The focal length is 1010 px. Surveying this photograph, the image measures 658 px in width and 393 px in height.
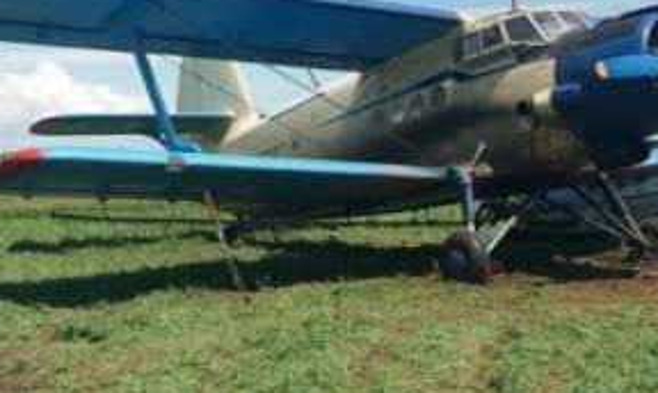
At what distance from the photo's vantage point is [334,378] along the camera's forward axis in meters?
7.09

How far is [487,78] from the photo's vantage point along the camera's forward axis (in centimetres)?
1276

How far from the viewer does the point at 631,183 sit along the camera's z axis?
1536 cm

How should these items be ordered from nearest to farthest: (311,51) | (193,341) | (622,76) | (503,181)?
(193,341), (622,76), (503,181), (311,51)

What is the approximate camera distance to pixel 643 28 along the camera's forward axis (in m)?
11.2

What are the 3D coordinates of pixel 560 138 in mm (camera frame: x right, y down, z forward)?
(2773, -696, 11907)

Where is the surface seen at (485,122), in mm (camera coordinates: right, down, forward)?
(1987, -942, 12667)

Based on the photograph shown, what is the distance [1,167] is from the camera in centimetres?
1105

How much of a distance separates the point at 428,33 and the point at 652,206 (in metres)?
4.60

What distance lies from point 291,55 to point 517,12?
4.19m

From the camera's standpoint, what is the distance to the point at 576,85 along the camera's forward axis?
1154 centimetres

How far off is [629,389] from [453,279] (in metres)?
5.77

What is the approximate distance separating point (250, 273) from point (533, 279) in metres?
3.83

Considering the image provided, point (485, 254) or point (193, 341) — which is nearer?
point (193, 341)

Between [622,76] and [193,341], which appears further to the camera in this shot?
[622,76]

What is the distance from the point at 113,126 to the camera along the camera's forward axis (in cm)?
1881

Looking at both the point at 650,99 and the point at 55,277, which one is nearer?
the point at 650,99

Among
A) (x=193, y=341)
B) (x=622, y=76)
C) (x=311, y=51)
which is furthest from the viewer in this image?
(x=311, y=51)

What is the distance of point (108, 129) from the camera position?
18753 mm

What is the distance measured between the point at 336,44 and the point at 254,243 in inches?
161

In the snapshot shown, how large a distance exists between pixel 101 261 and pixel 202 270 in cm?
202

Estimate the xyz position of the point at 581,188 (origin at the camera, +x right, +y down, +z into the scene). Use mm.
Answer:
(3321, -106, 13123)

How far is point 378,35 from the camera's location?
1434 centimetres
